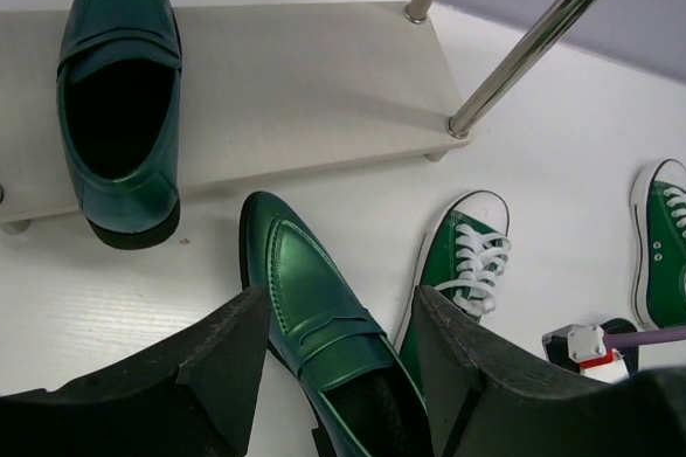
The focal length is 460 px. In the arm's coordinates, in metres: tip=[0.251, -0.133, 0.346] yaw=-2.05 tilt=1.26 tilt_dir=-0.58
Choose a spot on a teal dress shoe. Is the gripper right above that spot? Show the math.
Teal dress shoe: at (119, 56)
Going straight down, the gripper lands at: (248, 375)
Offset right in the image ≈ -0.127 m
Offset up in the image ≈ 0.214 m
Image right, in the arm's axes = (cos(yaw), sin(yaw)) = (cos(-2.05), sin(-2.05)) = (-0.461, -0.887)
Image up, in the arm's axes = (-sin(yaw), cos(yaw)) = (0.887, -0.461)
Move = offset right × image right + offset up × image up = -0.127 × (-0.461, -0.887) + 0.214 × (0.887, -0.461) = (0.248, 0.014) m
New position = tip + move = (0.251, -0.133) + (0.248, 0.014) = (0.499, -0.119) m
Distance to move = √(0.248² + 0.014²) = 0.248 m
Lined up (within 0.02 m)? 0.248 ≥ 0.02, so no
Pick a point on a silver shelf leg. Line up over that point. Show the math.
Silver shelf leg: at (531, 48)
Going straight down, the gripper lands at: (248, 375)
Offset right in the image ≈ 0.206 m
Offset up in the image ≈ 0.268 m
Image right, in the arm's axes = (cos(yaw), sin(yaw)) = (cos(-2.05), sin(-2.05)) = (-0.461, -0.887)
Image up, in the arm's axes = (-sin(yaw), cos(yaw)) = (0.887, -0.461)
Move = offset right × image right + offset up × image up = 0.206 × (-0.461, -0.887) + 0.268 × (0.887, -0.461) = (0.143, -0.306) m
New position = tip + move = (0.251, -0.133) + (0.143, -0.306) = (0.394, -0.439) m
Distance to move = √(0.143² + (-0.306)²) = 0.338 m
Lined up to begin with (within 0.02 m)? 0.338 ≥ 0.02, so no
